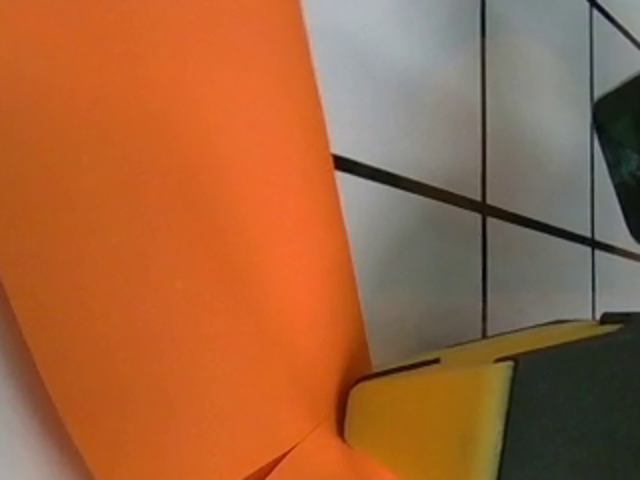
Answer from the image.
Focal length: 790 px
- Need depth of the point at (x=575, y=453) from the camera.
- 16.5 centimetres.
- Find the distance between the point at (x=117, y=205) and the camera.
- 13.7 centimetres.
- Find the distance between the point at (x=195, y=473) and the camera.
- 14.6 centimetres.
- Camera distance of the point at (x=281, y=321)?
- 16.9 centimetres.
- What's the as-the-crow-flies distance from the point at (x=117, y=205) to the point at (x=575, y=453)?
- 10.4 centimetres.
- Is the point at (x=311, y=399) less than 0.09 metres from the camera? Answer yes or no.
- No.
